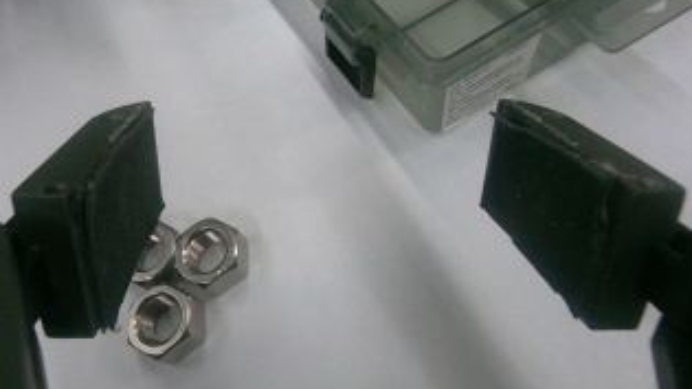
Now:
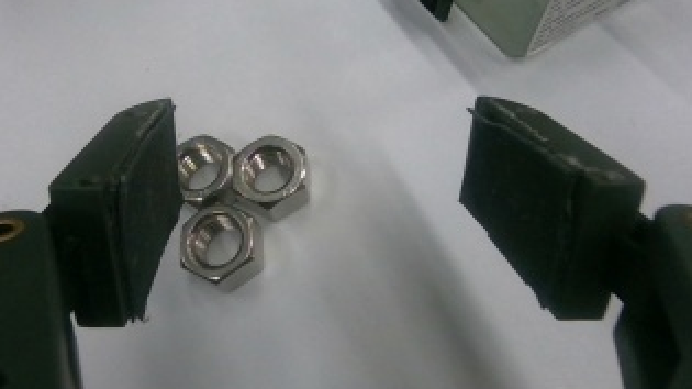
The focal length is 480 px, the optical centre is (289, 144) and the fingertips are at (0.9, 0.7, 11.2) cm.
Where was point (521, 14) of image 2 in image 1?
[425, 100]
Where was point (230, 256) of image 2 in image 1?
[172, 332]
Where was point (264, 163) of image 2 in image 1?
[203, 245]
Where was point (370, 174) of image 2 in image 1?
[305, 245]
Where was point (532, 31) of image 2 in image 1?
[440, 113]
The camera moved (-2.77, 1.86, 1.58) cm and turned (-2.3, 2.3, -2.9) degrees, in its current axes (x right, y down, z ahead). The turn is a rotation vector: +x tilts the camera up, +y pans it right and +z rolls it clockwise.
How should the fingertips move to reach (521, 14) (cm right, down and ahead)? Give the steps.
Match in image 1: (425, 100)
Lens distortion: small
With the camera's turn undone = (425, 100) rotated by (2.3, -2.3, 2.9) degrees = (407, 87)
Disparity in x = 407 - 521 = -114 px
Pixels from centre = 407 - 289 = 118 px
Depth = (focal length * move right - pixels from centre * move ahead) / disparity = (480 * (-2.77) - 118 * 1.58) / (-114) = (-1329.6 - 186.44) / (-114) = -1516.04 / (-114) = 13.3 cm
Right of the camera = (x - centre x) * depth / focal length = (521 - 289) * 13.3 / 480 = 6.4 cm
Down from the camera = (y - centre y) * depth / focal length = (14 - 144) * 13.3 / 480 = -3.6 cm
Offset = (right, down, depth) - fingertips = (6.4, -3.6, 13.3) - (0.9, 0.7, 11.2) = (5.5, -4.3, 2.1) cm
Between the fingers? no
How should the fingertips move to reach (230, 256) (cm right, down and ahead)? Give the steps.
Match in image 1: (172, 332)
Lens distortion: small
With the camera's turn undone = (172, 332) rotated by (2.3, -2.3, 2.9) degrees = (144, 305)
Disparity in x = 144 - 230 = -86 px
Pixels from centre = 144 - 289 = -145 px
Depth = (focal length * move right - pixels from centre * move ahead) / disparity = (480 * (-2.77) - (-145) * 1.58) / (-86) = (-1329.6 - (-229.1)) / (-86) = -1100.5 / (-86) = 12.8 cm
Right of the camera = (x - centre x) * depth / focal length = (230 - 289) * 12.8 / 480 = -1.6 cm
Down from the camera = (y - centre y) * depth / focal length = (256 - 144) * 12.8 / 480 = 3.0 cm
Offset = (right, down, depth) - fingertips = (-1.6, 3.0, 12.8) - (0.9, 0.7, 11.2) = (-2.5, 2.3, 1.6) cm
Between the fingers? no
